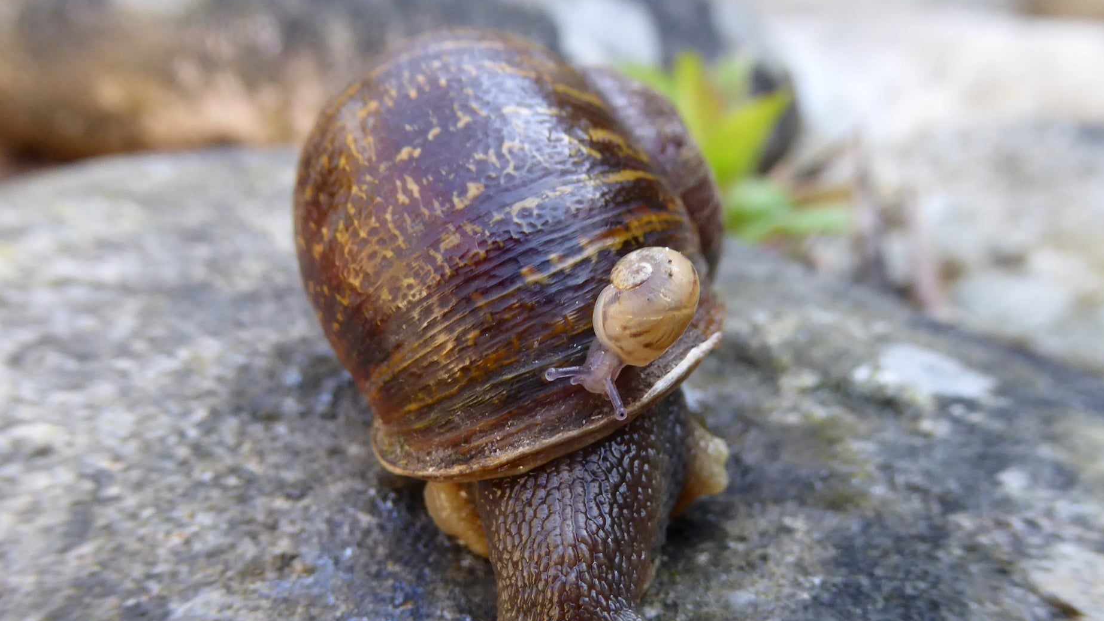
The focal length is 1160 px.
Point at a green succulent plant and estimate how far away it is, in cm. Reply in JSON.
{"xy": [739, 147], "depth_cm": 12.9}
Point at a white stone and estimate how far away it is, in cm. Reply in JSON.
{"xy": [985, 76], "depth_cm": 18.4}
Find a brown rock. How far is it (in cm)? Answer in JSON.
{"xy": [248, 12], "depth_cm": 15.4}
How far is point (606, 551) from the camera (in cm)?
7.5
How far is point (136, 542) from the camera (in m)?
0.08
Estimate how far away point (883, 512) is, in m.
0.08
